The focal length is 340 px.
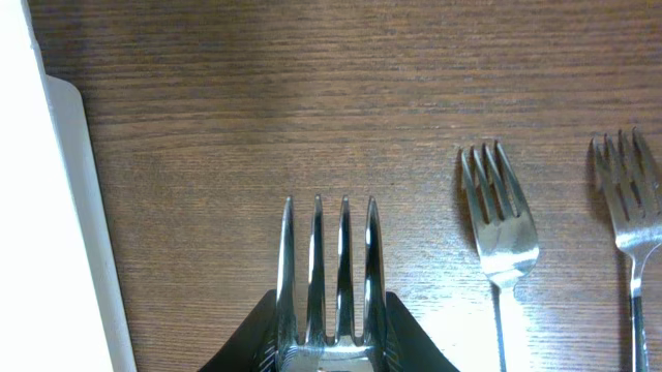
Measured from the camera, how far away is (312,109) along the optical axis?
15.6 centimetres

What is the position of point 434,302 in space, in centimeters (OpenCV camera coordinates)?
(5.7, 6.2, 17.7)

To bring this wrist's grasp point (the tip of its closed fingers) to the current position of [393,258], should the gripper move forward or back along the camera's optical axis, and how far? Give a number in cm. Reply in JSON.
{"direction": "forward", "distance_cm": 7.8}

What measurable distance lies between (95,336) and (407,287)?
142 mm

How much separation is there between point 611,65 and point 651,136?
38 millimetres

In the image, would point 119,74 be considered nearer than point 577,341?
Yes

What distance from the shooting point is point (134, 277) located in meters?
0.18

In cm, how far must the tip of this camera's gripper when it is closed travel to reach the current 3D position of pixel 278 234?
8.2

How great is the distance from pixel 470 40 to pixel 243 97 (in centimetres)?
10.4

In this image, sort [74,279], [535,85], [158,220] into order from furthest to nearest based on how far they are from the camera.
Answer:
[158,220] → [535,85] → [74,279]

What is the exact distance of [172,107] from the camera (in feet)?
0.52

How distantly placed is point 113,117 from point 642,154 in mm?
250

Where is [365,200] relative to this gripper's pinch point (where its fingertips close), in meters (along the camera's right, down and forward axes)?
(0.019, -0.027, 0.071)

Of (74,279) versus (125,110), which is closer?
(74,279)

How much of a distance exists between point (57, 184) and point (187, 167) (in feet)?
0.19

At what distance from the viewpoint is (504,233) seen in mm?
148

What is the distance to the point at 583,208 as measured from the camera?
160mm

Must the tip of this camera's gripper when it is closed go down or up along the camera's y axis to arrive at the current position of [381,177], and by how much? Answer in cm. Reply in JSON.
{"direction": "up", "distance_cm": 3.8}

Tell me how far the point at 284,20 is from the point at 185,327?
172 mm

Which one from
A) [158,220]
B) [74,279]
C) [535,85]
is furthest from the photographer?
[158,220]

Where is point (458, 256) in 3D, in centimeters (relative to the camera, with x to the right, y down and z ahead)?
(6.6, 3.7, 17.0)

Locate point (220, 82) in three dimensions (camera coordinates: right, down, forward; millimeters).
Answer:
(-50, -48, 156)

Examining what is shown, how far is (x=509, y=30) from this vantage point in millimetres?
143

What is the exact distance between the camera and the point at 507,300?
0.572 ft

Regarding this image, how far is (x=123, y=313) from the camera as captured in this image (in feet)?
0.62

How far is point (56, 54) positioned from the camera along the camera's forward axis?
0.16 metres

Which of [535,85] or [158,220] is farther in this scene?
[158,220]
